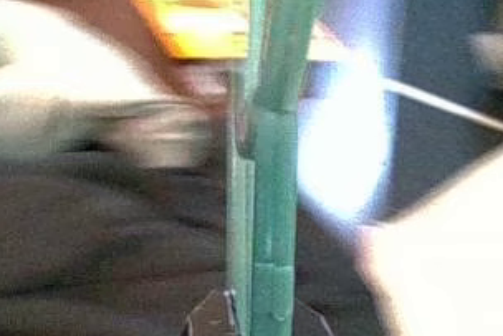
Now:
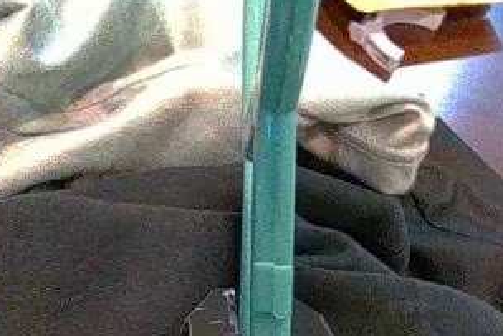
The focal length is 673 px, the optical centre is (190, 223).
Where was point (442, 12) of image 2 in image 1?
hidden
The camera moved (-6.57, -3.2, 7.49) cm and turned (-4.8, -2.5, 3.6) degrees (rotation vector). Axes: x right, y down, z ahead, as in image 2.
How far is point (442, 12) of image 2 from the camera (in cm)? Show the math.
Match in image 1: hidden, so can't triangulate
Depth ~ 37.3 cm
